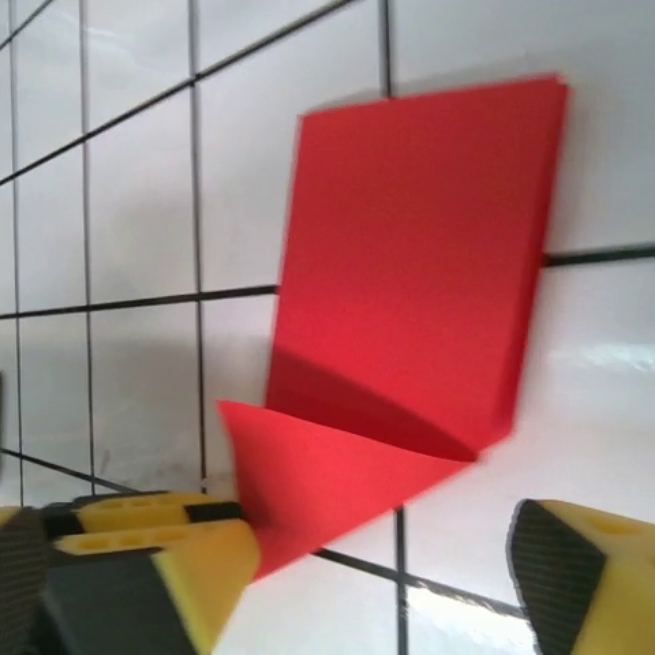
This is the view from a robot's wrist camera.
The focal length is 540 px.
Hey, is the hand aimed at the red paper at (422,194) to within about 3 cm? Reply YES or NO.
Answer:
NO
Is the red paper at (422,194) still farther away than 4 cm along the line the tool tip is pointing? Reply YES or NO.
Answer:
YES
